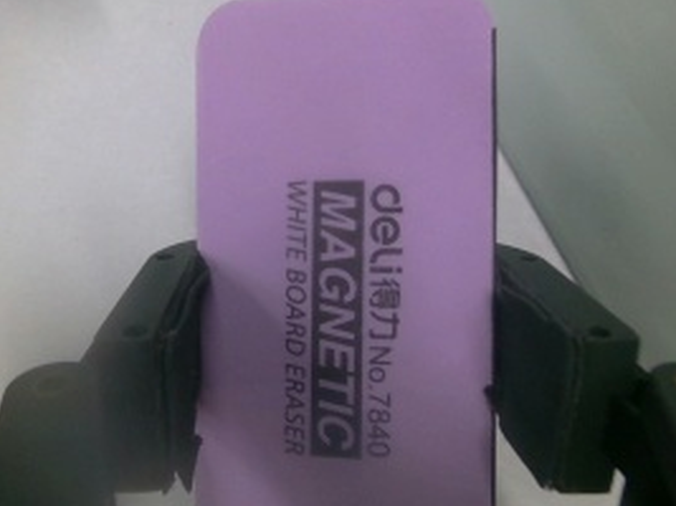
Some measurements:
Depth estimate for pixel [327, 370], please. about 7.9 cm
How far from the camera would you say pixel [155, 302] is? about 7.2 cm
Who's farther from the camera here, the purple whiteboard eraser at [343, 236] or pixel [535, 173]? pixel [535, 173]
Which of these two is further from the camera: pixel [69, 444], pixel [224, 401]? pixel [224, 401]
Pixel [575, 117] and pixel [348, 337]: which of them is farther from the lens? pixel [575, 117]
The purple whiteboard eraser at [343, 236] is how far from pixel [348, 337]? about 1.5 cm
